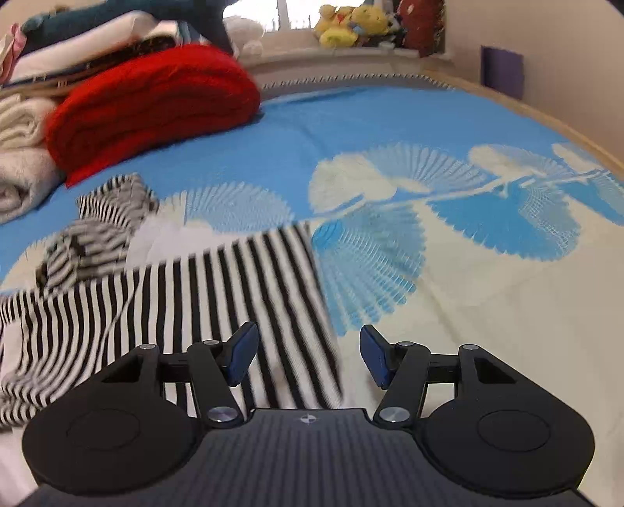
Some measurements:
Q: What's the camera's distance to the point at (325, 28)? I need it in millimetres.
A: Around 1027 mm
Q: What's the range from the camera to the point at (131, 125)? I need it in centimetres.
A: Around 56.2 cm
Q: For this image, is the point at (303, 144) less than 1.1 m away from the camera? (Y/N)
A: Y
